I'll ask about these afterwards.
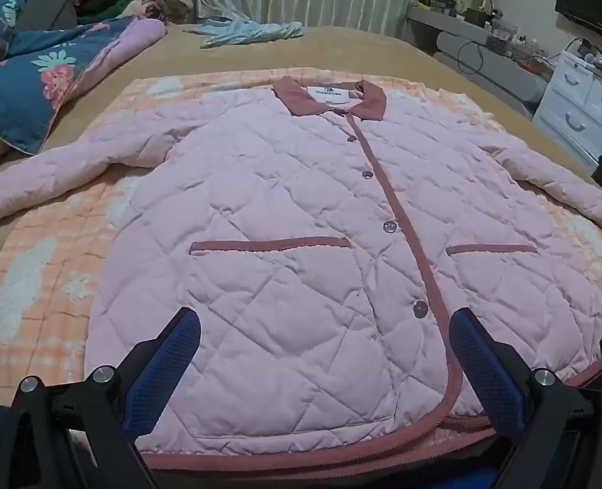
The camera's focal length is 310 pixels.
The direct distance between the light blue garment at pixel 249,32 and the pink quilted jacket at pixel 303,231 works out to 1089 mm.
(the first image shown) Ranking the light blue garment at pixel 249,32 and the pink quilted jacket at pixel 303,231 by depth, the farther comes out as the light blue garment.
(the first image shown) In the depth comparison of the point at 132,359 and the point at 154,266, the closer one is the point at 132,359.
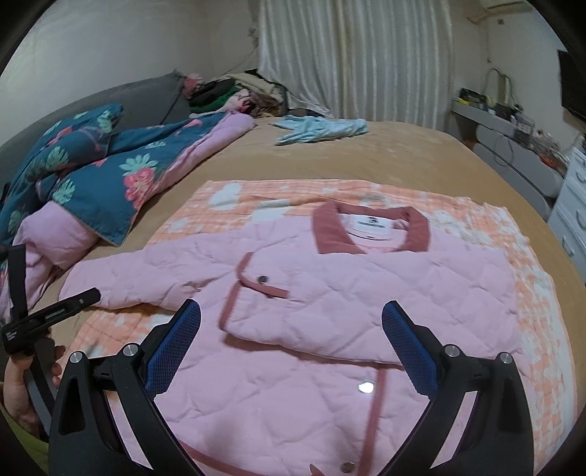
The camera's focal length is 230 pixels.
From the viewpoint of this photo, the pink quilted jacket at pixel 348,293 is 262 mm away.
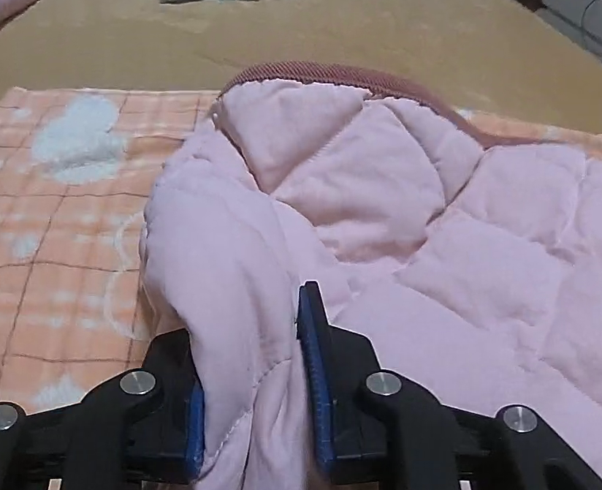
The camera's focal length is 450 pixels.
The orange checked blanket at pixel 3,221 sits 296 mm from the camera.
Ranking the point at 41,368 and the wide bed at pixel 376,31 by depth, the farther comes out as the wide bed at pixel 376,31.
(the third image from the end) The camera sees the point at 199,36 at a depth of 1113 mm.
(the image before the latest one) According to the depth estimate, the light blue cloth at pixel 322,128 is 981 mm from the camera.
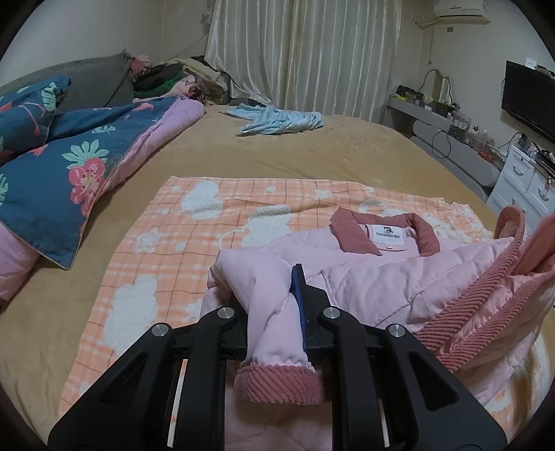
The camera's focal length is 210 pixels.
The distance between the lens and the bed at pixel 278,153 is 695 mm.
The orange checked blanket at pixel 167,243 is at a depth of 350 mm.
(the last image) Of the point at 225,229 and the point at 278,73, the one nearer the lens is the point at 225,229.
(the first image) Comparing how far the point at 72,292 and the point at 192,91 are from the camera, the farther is the point at 192,91.
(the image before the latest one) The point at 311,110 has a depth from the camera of 182 mm.
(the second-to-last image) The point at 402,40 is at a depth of 694 mm.
